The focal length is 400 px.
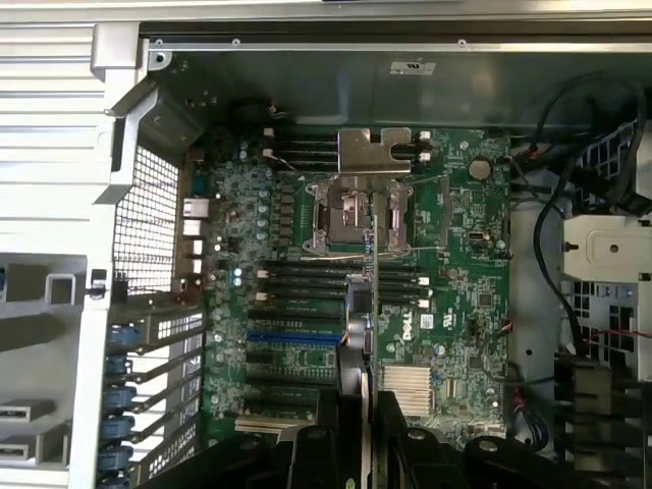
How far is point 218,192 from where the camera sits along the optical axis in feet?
1.293

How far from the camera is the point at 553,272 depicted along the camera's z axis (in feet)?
1.209

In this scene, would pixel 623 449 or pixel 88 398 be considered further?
pixel 623 449

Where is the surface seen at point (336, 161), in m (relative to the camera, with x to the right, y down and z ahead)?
(0.011, -0.085, 0.388)

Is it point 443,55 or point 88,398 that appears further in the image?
point 443,55

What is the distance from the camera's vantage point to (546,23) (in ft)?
0.794

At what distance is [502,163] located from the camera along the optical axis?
38.2 cm

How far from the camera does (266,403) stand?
37.6cm

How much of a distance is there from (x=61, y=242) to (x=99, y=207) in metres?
0.232

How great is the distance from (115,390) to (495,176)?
0.361 meters

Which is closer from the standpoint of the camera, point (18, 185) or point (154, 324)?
point (154, 324)

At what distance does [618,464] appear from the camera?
28.5cm

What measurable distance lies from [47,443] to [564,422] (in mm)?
451

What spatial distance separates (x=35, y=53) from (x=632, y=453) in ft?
2.227

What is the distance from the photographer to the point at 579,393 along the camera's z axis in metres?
0.295

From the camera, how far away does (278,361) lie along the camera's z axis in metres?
0.380

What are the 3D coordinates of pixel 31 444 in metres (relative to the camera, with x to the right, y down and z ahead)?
(-0.285, 0.190, 0.385)

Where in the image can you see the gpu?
(373, 295)

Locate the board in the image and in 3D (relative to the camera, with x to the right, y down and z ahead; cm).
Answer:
(458, 306), at (12.5, 5.3, 37.4)
